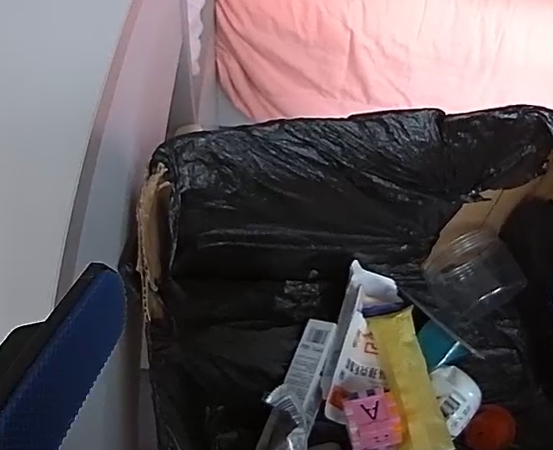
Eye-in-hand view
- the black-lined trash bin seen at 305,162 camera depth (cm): 35.5
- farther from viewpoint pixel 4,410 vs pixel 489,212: pixel 489,212
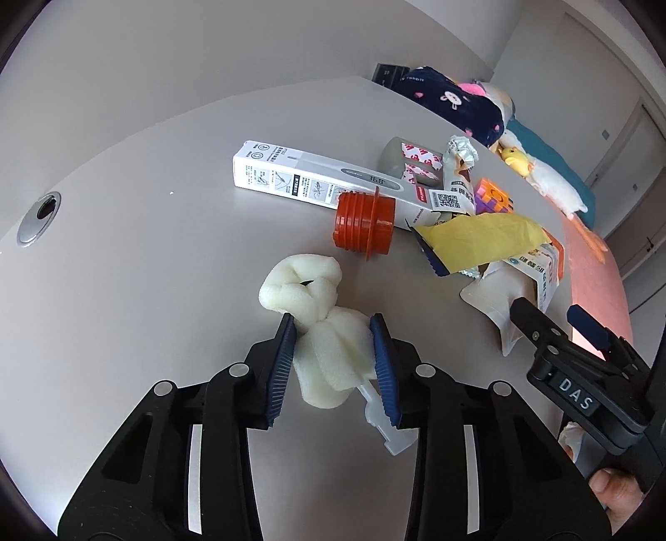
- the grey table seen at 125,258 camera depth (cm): 12.1
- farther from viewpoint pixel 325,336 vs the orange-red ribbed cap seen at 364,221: orange-red ribbed cap seen at 364,221
